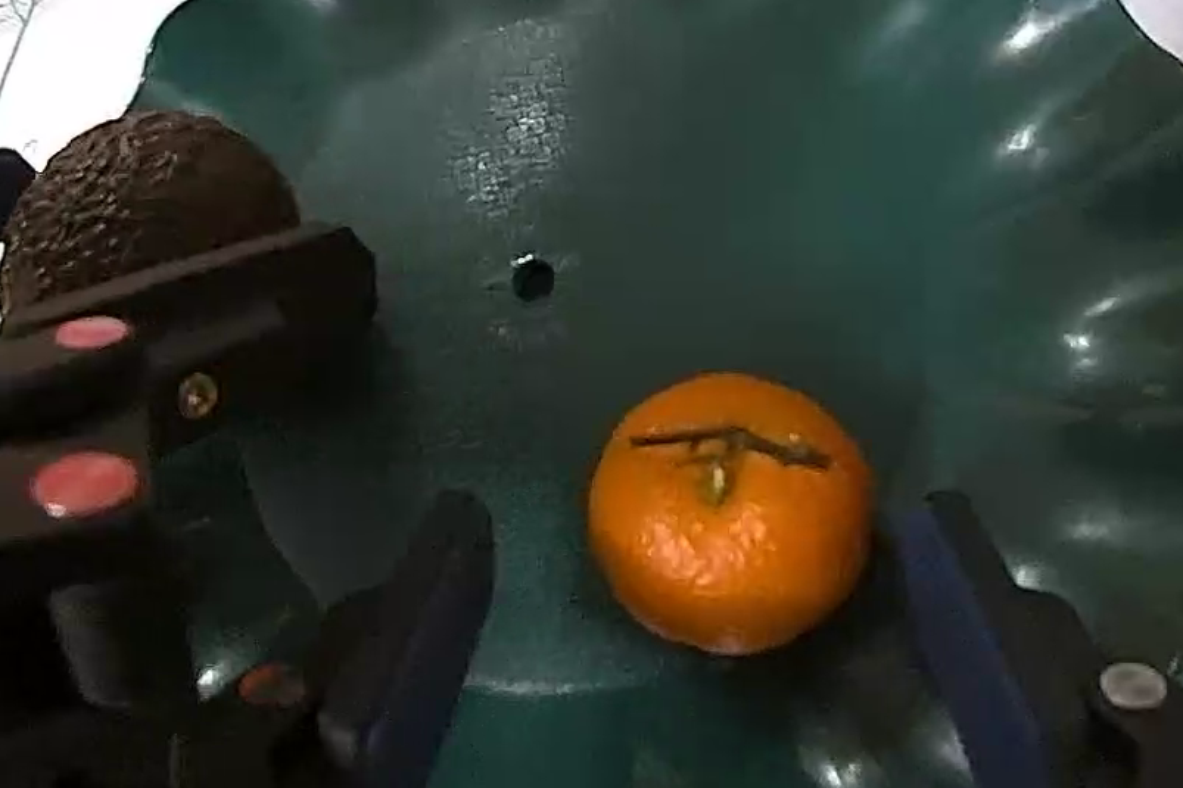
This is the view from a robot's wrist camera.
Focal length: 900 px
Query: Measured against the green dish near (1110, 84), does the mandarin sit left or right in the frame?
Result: Left
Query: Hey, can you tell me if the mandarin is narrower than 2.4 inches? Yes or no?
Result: Yes
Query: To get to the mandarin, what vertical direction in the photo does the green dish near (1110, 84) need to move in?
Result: Down
